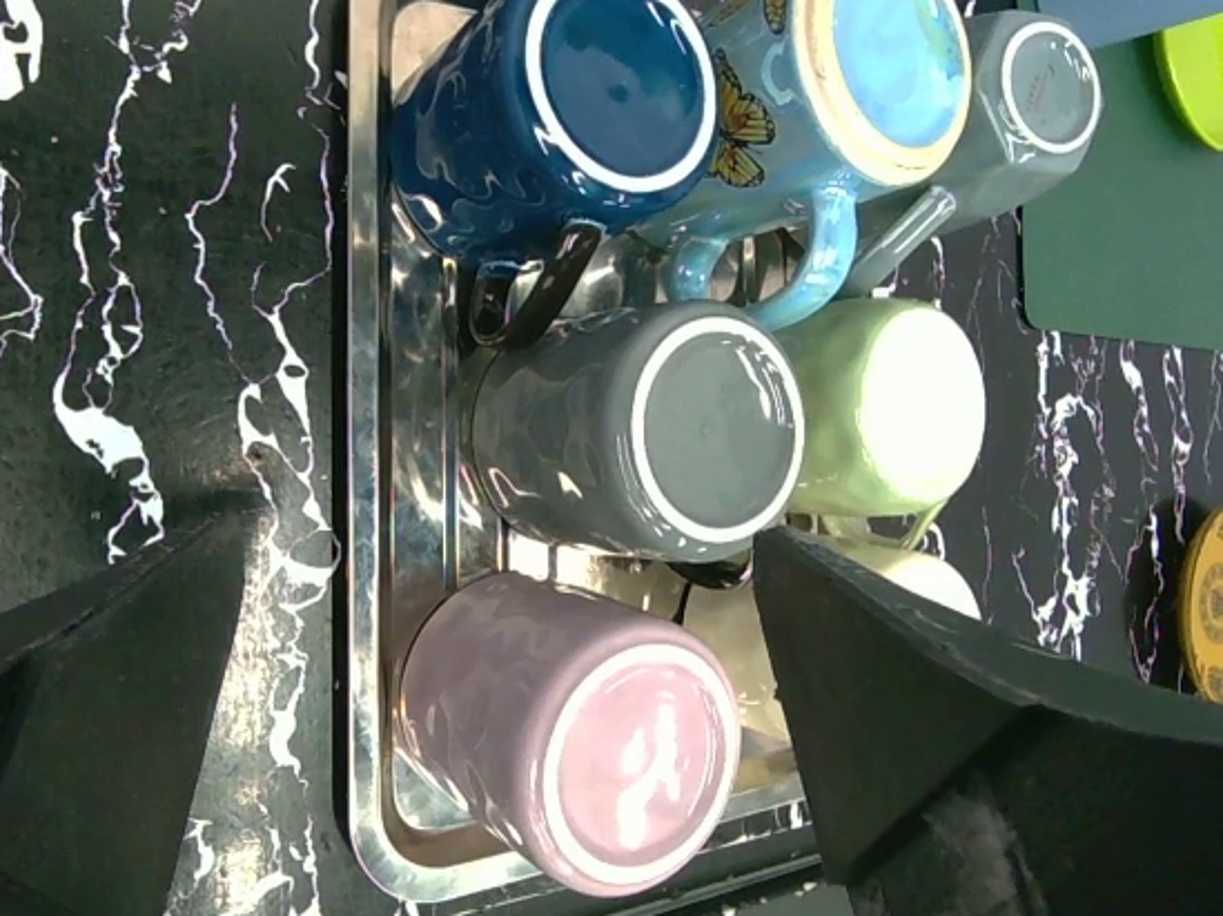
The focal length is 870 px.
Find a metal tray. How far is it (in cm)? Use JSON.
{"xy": [424, 536], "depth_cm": 31.7}
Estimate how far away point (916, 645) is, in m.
0.092
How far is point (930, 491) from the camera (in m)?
0.317
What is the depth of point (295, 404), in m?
0.296
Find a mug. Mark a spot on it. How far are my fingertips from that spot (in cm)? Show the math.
Where the fingertips would meet: pixel (502, 540), depth ≈ 14.9 cm
Mug: pixel (838, 56), depth ≈ 26.4 cm
Forward = object depth − fingertip depth = 26.4 − 14.9 = 11.5 cm
Right of the fingertips ≈ 10.1 cm
Down from the fingertips ≈ -13.3 cm
Straight-line distance = √(forward² + right² + down²) = √(11.5² + 10.1² + (-13.3)²) = 20.3 cm
